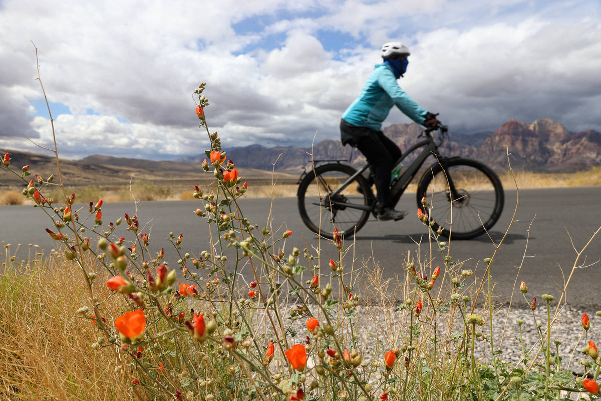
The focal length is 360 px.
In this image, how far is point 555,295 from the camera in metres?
2.86

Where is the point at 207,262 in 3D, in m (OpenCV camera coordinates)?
(-0.92, 0.62, 3.60)

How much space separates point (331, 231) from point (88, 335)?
3.94 meters

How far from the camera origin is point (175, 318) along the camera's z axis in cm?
123

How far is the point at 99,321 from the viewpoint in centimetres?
107

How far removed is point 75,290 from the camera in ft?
6.83

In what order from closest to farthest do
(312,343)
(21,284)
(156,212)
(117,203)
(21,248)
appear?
(312,343)
(21,284)
(21,248)
(156,212)
(117,203)

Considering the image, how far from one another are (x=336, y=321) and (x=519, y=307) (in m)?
1.67

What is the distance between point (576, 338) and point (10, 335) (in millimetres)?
2892

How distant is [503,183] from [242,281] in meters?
16.9

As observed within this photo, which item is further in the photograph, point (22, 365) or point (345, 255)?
point (345, 255)

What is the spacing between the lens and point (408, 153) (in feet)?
17.7

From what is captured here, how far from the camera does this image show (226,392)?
126 cm

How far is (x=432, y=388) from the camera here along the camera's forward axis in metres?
1.33

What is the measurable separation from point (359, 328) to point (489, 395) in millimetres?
1047

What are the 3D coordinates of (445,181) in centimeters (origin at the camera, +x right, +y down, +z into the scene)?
(224, -30, 563)

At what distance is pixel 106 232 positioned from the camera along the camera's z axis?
160 cm

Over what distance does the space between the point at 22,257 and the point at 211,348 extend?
488cm

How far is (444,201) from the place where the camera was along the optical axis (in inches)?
273

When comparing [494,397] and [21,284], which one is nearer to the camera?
[494,397]

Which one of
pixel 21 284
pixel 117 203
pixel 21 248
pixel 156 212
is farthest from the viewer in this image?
pixel 117 203

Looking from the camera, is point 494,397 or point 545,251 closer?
point 494,397

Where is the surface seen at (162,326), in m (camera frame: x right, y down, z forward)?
(-0.68, 0.61, 1.78)
